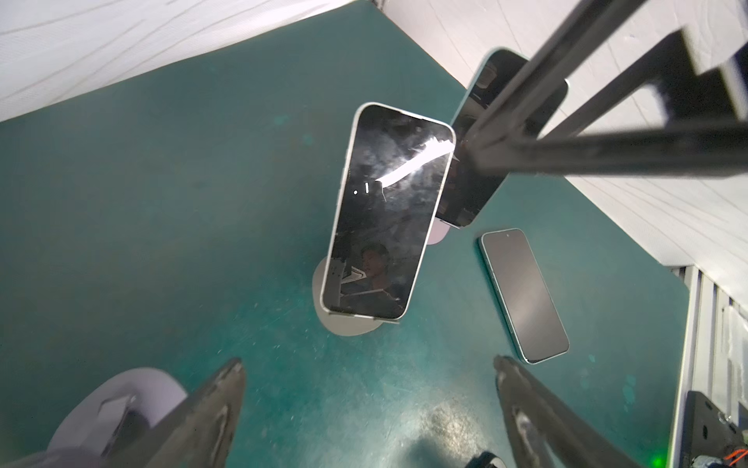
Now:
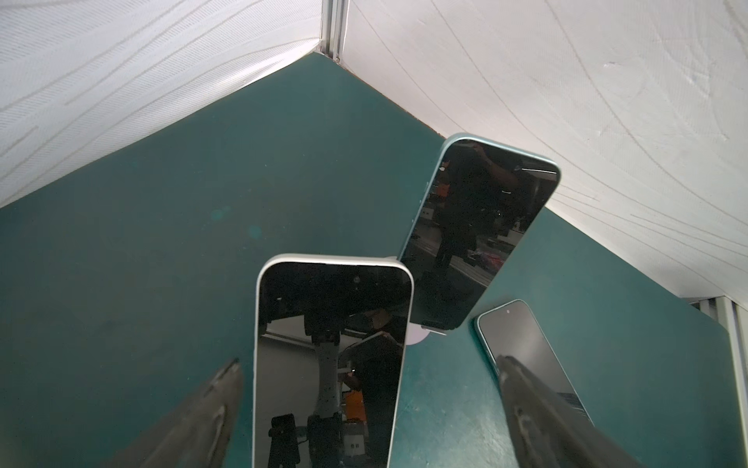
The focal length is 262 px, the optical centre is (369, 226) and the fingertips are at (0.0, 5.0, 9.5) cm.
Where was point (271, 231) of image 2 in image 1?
[321, 140]
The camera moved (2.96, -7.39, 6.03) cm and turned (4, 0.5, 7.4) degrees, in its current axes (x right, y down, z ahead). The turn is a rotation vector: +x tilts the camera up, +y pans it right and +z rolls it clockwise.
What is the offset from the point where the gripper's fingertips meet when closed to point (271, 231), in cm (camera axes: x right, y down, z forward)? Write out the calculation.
Same point in image 1: (321, 140)
Lens distortion: small, but non-square pixels can throw off triangulation
Depth ≈ 28.2 cm
Right of the camera = (x - centre x) · depth / focal length = (271 - 369) · 28.2 / 262 = -10.5 cm
Down from the camera = (y - centre y) · depth / focal length = (231 - 226) · 28.2 / 262 = 0.5 cm
From the fingertips = (right, down, depth) - fingertips = (-10.5, 0.5, 28.2) - (0.0, 5.0, 9.5) = (-10.5, -4.5, 18.7) cm
Would closing now pinch that exact spot? no
